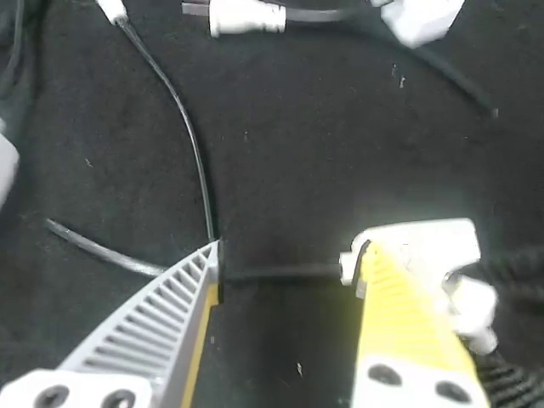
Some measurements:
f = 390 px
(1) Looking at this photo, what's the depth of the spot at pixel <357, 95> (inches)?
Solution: 7.9 inches
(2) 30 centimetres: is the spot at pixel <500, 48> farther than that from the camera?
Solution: No
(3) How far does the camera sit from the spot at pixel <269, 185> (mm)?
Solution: 180 millimetres
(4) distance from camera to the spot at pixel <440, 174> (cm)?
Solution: 19.2 centimetres
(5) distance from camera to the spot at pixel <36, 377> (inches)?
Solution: 2.7 inches
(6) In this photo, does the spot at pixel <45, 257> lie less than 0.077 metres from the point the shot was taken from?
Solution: No
